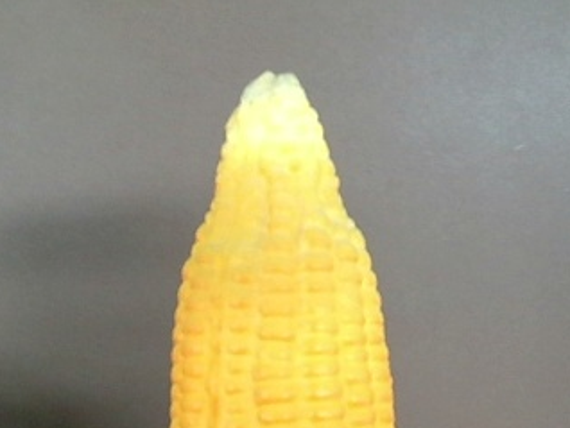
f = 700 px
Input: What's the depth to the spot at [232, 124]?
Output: Somewhere near 141 millimetres.
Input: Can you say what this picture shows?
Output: It shows the upper part of a yellow ear of corn, possibly a toy or model, against a plain grey background.
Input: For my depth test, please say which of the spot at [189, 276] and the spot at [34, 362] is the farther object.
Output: the spot at [34, 362]
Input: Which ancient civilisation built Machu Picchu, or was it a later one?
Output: Machu Picchu was built by the Inca in the 15th century, so it isn't truly ancient.
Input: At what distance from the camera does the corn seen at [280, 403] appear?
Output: I'd say 113 millimetres.
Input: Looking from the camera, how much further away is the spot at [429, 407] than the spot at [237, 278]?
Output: by 255 millimetres
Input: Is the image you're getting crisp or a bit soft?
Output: It's a bit soft and grainy, without much fine detail.
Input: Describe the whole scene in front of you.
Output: An ear of corn rises from the bottom edge of the view, with its narrow, paler tip pointing up and its lower end out of frame. Its rows of kernels are yellow to orange. Behind it is a plain grey surface with a darker shadowy patch on the left, and nothing else is in sight.
